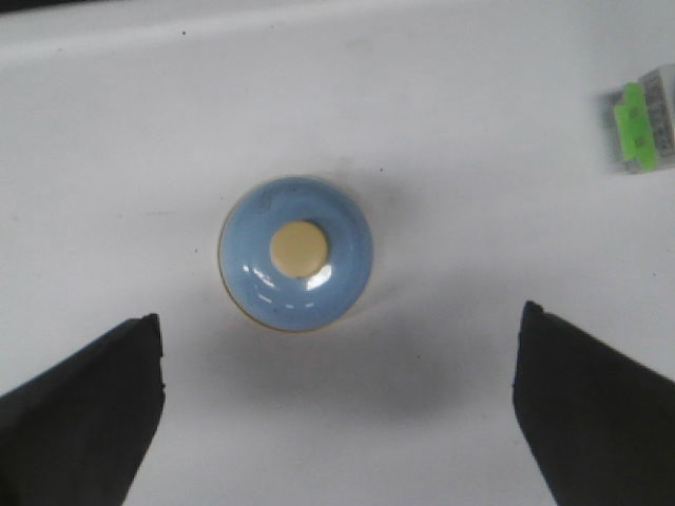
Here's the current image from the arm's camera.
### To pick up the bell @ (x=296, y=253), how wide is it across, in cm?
Approximately 6.0 cm

